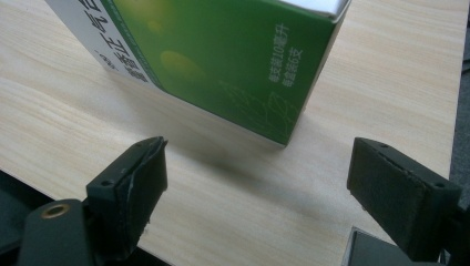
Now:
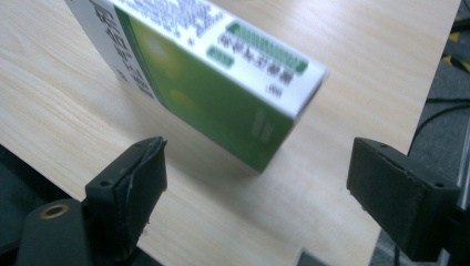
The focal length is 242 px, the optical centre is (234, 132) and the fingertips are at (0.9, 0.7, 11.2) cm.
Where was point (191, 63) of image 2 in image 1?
out of view
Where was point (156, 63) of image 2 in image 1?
[135, 15]
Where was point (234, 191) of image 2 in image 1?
[257, 171]
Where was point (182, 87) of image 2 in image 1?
[172, 41]
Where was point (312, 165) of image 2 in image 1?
[345, 129]
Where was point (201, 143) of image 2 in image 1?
[209, 123]
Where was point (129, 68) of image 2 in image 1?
[110, 43]
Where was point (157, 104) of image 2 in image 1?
[153, 88]
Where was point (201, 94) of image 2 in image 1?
[195, 41]
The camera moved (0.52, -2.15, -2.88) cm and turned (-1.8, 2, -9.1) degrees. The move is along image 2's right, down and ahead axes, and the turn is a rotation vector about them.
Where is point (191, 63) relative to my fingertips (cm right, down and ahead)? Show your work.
In image 1: out of view, so can't triangulate
Estimated depth: about 10.0 cm
Right of the camera = (x - centre x) * depth / focal length = (191 - 234) * 10.0 / 242 = -1.8 cm
Down from the camera = (y - centre y) * depth / focal length = (63 - 132) * 10.0 / 242 = -2.9 cm
Offset = (right, down, depth) - fingertips = (-1.8, -2.9, 10.0) - (0.9, 0.7, 11.2) = (-2.7, -3.6, -1.2) cm
Between the fingers? no
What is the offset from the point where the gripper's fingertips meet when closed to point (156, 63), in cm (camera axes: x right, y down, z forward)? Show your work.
In image 1: (135, 15)
Lens distortion: small
Corrected for the turn = (135, 15) rotated by (1.8, -2, 9.1) degrees = (144, -12)
Shift in y = -12 - 63 = -75 px
Pixels from centre = -12 - 132 = -144 px
Depth = (focal length * move down - pixels from centre * move ahead) / shift = (242 * (-2.15) - (-144) * (-2.88)) / (-75) = (-520.3 - 414.72) / (-75) = -935.02 / (-75) = 12.5 cm
Right of the camera = (x - centre x) * depth / focal length = (156 - 234) * 12.5 / 242 = -4.0 cm
Down from the camera = (y - centre y) * depth / focal length = (63 - 132) * 12.5 / 242 = -3.6 cm
Offset = (right, down, depth) - fingertips = (-4.0, -3.6, 12.5) - (0.9, 0.7, 11.2) = (-4.9, -4.3, 1.3) cm
Between the fingers? no
